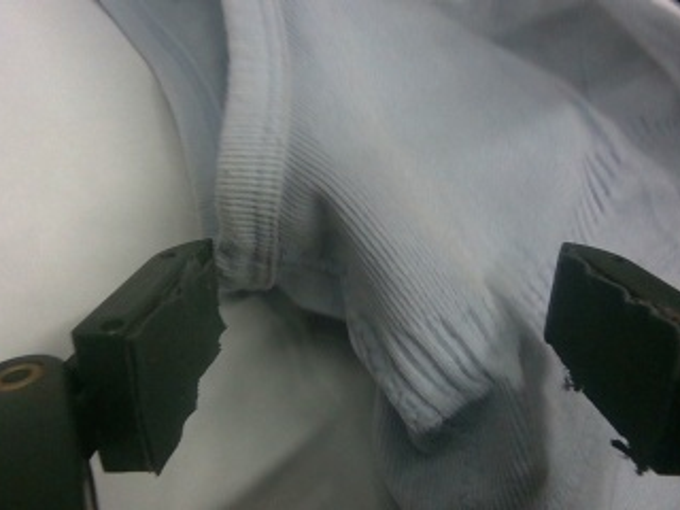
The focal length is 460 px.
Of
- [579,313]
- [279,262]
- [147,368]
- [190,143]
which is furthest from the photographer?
[190,143]

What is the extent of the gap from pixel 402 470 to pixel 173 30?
0.144m

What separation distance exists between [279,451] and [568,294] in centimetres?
7.4

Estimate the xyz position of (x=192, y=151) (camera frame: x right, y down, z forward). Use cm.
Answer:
(-4.2, -2.9, 13.1)

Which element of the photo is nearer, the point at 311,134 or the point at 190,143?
the point at 311,134

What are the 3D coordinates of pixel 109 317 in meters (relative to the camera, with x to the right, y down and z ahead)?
(-0.034, 0.009, 0.067)

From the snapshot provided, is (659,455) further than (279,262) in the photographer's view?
No

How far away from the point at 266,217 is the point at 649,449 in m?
0.082

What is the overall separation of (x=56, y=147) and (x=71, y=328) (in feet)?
0.182

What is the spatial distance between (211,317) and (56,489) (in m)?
0.043

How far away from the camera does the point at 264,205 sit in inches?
4.02

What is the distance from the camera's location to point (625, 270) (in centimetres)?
8.4

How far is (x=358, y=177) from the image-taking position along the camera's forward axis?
9.8 centimetres

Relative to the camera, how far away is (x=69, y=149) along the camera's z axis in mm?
132

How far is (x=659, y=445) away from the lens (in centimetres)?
7.0

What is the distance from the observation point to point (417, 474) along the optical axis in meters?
0.096

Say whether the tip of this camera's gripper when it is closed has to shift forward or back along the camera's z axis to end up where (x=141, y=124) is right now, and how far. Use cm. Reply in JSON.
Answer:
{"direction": "forward", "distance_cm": 3.0}

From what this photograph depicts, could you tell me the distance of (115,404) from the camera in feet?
0.212

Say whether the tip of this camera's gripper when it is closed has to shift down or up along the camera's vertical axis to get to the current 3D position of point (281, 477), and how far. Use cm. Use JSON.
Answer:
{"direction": "down", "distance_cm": 4.4}

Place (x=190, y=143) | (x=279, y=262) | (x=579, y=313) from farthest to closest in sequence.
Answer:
1. (x=190, y=143)
2. (x=279, y=262)
3. (x=579, y=313)

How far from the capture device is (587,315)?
86mm

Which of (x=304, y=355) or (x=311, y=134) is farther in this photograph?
(x=304, y=355)

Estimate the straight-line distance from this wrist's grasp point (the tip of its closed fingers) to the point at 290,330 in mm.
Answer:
25

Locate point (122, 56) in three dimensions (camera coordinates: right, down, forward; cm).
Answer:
(-7.3, -6.7, 15.5)

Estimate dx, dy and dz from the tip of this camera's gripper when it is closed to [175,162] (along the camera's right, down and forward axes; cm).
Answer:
(-5.9, -3.5, 2.3)

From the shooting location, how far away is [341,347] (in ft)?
0.372

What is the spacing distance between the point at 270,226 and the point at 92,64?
0.316 feet
